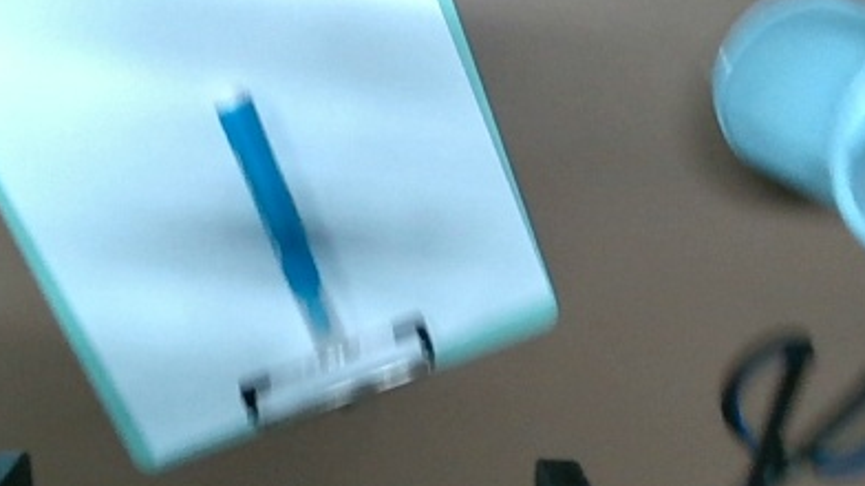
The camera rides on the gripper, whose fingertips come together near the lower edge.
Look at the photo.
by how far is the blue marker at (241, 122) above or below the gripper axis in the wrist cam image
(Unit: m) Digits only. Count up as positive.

0.056

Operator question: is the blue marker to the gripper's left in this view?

yes

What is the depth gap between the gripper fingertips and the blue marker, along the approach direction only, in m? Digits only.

0.215

